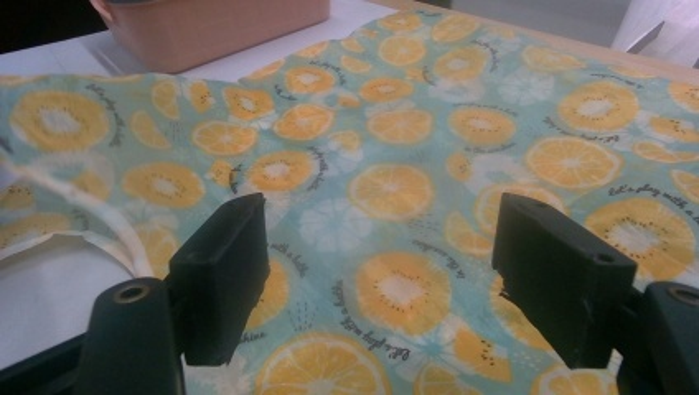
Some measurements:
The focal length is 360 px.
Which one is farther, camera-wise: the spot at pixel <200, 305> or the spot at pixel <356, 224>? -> spot at pixel <356, 224>
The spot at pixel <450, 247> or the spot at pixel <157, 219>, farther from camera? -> spot at pixel <157, 219>
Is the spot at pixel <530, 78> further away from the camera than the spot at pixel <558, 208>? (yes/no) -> yes
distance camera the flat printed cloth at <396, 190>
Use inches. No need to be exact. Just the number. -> 9
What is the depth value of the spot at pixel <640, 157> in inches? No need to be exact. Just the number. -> 8
